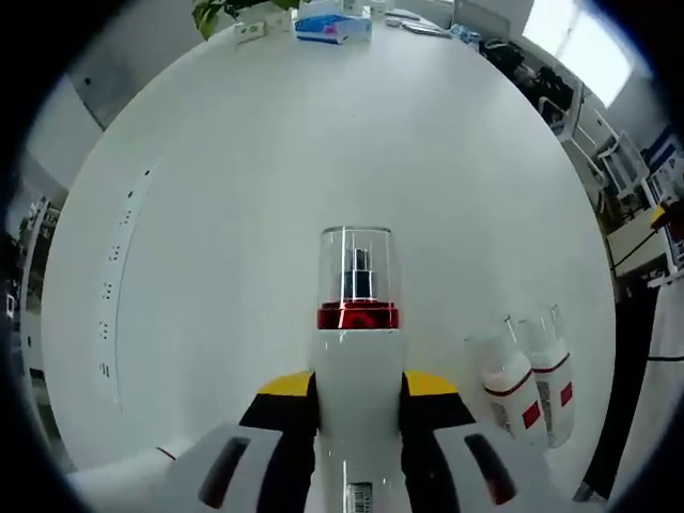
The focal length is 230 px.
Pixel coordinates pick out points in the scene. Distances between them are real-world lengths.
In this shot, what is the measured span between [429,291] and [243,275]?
0.392 feet

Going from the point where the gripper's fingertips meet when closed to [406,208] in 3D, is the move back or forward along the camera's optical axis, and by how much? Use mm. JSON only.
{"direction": "forward", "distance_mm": 26}

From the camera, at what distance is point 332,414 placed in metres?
0.083

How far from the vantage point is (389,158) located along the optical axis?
0.536ft

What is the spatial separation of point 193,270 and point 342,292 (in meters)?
0.116

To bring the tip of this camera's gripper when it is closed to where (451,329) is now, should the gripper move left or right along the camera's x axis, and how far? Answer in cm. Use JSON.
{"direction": "right", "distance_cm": 6.5}

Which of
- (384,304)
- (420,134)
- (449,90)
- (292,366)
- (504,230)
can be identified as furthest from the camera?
(449,90)

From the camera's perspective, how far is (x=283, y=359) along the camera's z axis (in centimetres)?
12.3

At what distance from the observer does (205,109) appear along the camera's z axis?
0.637 feet

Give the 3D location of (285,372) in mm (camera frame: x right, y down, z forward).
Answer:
(-39, 60, 120)

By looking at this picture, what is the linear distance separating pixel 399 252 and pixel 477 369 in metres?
0.094

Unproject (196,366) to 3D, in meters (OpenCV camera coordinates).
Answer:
(-0.107, 0.065, 0.117)

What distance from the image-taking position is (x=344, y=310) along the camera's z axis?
0.097m

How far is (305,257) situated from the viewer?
0.140 meters

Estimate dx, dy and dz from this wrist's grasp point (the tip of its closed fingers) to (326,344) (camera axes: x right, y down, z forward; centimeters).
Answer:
(-0.9, -1.9, -3.0)

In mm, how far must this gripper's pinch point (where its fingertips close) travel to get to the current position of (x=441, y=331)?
60

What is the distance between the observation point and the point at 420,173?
16.0 cm

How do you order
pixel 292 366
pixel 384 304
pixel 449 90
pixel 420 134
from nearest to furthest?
pixel 384 304
pixel 292 366
pixel 420 134
pixel 449 90

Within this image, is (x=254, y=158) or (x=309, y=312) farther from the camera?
(x=254, y=158)

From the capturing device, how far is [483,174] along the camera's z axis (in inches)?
6.48

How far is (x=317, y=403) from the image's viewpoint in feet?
0.289

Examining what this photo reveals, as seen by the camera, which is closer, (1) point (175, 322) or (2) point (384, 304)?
(2) point (384, 304)

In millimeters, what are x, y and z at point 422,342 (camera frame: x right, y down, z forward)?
(42, 43, 127)

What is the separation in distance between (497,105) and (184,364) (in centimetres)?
46.3

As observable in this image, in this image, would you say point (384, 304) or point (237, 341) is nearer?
point (384, 304)

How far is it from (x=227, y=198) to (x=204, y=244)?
40 mm

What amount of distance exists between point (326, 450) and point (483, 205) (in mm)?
195
